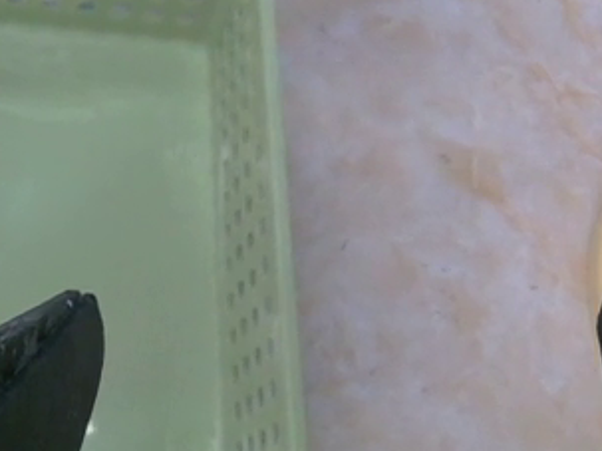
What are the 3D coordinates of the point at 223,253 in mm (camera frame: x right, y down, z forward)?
(-33, 12, 380)

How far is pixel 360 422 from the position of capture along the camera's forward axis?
41.5cm

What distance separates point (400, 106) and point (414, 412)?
17.1 centimetres

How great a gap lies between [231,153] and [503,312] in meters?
0.180

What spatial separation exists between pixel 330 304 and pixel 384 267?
1.45 inches

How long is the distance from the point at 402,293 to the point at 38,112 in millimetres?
198

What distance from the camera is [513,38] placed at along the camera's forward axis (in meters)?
0.527

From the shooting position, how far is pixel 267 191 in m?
0.321

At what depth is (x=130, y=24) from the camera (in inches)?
15.89

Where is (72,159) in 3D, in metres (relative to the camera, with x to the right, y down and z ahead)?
(-0.105, -0.031, 0.408)

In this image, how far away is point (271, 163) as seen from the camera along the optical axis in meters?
0.319

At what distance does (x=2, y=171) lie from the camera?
1.312 ft

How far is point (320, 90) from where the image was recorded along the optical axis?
47.4cm

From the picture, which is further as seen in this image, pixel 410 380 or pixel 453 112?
pixel 453 112

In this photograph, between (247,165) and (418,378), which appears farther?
(418,378)

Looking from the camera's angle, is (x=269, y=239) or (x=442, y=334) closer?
(x=269, y=239)

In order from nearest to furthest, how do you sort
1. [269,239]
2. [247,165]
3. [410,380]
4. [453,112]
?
[269,239] < [247,165] < [410,380] < [453,112]

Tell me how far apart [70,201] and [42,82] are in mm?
59

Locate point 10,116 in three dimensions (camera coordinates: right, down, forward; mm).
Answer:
(-133, -51, 408)

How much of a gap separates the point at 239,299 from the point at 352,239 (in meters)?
0.109

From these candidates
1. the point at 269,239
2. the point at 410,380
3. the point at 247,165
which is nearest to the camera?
the point at 269,239

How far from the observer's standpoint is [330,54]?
48.3cm

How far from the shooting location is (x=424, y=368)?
432mm
